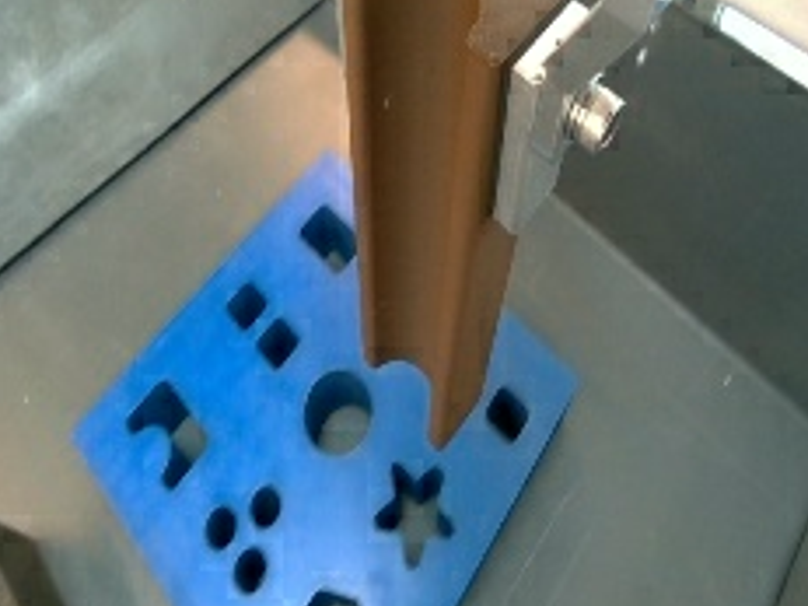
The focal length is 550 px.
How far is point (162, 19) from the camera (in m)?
0.505
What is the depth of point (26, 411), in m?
0.398
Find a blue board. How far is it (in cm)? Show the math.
Location: (222, 450)
Edge pixels: (168, 322), (467, 586)
Size in the image = √((467 − 168)² + (586 − 322)²) = 399 px
Real size ≈ 23.1 cm
Depth = focal length × real size ÷ size in the image = 550 × 23.1 ÷ 399 = 31.8 cm
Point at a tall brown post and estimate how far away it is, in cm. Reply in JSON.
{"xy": [438, 8], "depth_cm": 12.7}
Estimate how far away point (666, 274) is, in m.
0.421
